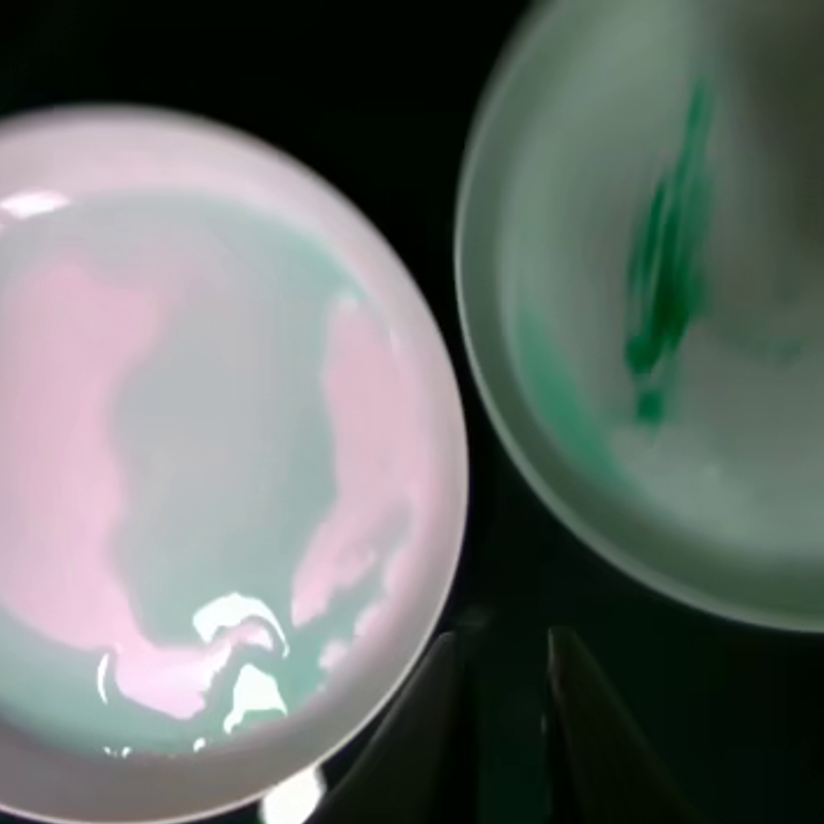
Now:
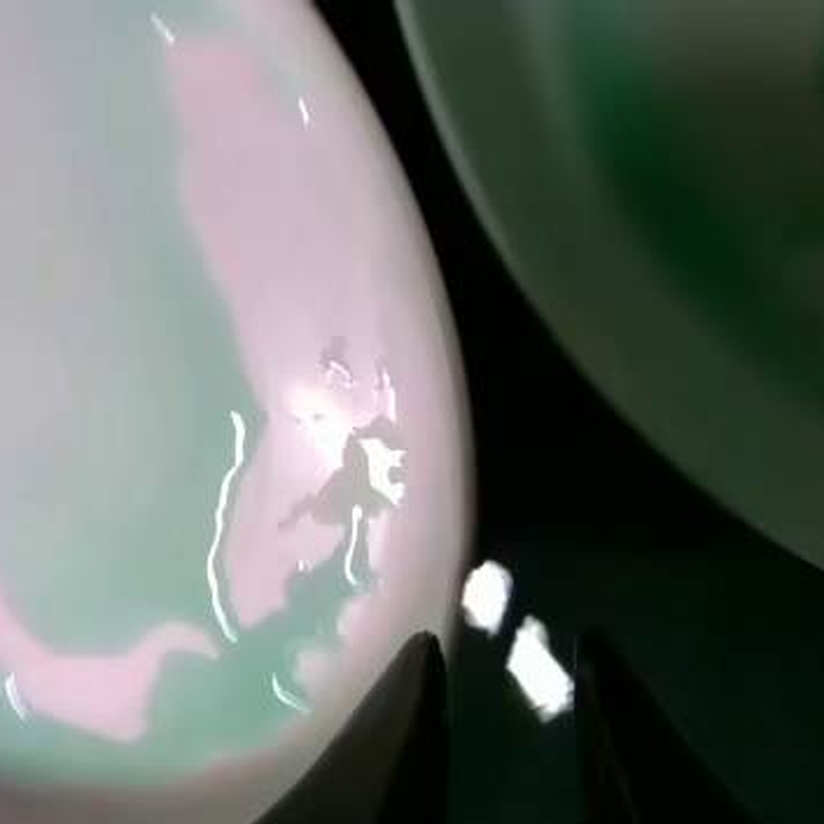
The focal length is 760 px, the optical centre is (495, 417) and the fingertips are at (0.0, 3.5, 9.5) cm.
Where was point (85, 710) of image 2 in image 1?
[160, 693]
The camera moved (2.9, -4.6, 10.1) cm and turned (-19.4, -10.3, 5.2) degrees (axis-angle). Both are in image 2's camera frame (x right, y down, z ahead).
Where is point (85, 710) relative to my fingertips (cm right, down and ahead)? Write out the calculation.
Match in image 1: (160, 693)
Lens distortion: small
With the camera's turn undone = (160, 693) rotated by (19.4, 10.3, -5.2) degrees = (341, 436)
Disparity in y = 436 - 710 = -274 px
Pixels from centre = 436 - 417 = 19 px
Depth = (focal length · move down - pixels from centre · move ahead) / disparity = (760 · (-4.6) - 19 · 10.1) / (-274) = (-3496 - 191.9) / (-274) = -3687.9 / (-274) = 13.5 cm
Right of the camera ≈ -7.4 cm
Down from the camera ≈ 5.3 cm
Offset = (right, down, depth) - fingertips = (-7.4, 5.3, 13.5) - (0.0, 3.5, 9.5) = (-7.4, 1.8, 4.0) cm
Between the fingers? no
